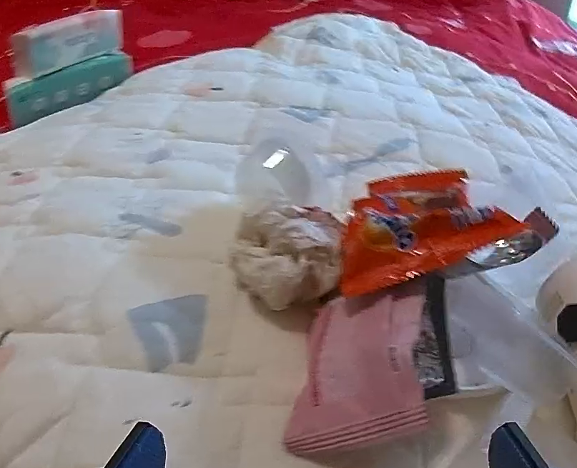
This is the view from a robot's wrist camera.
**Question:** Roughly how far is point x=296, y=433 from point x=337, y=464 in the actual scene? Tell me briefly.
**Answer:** Best guess: 2.2 centimetres.

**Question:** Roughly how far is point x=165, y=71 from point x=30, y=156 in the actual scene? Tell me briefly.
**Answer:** Best guess: 20.8 centimetres.

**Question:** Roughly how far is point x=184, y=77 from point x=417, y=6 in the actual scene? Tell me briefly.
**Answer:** Best guess: 83.8 centimetres.

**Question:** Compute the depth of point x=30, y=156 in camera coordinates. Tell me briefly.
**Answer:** Somewhere near 34.5 centimetres.

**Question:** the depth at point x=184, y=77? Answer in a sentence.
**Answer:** It's about 48.0 centimetres away.

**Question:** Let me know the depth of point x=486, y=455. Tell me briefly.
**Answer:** Approximately 16.4 centimetres.

